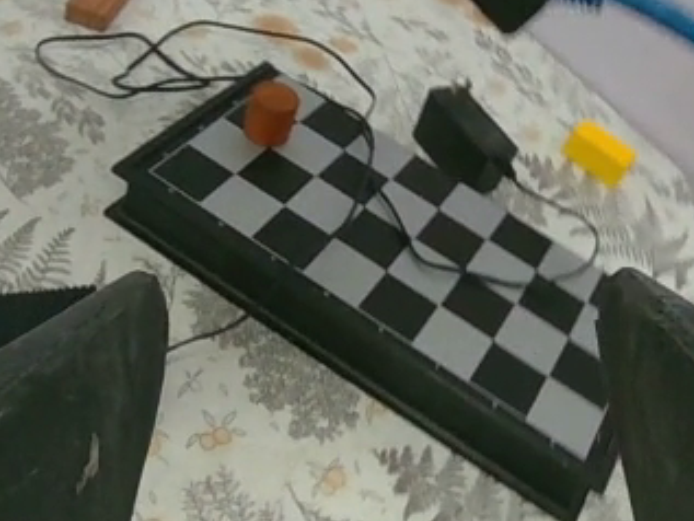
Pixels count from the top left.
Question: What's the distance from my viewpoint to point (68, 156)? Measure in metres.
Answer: 0.584 metres

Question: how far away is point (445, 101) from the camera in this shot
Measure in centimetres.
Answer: 66.4 centimetres

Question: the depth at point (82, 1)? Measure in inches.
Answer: 26.2 inches

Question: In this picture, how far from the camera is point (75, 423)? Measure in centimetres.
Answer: 11.0 centimetres

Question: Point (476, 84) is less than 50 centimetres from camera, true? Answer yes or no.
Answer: no

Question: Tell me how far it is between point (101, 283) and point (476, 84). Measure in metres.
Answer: 0.375 metres

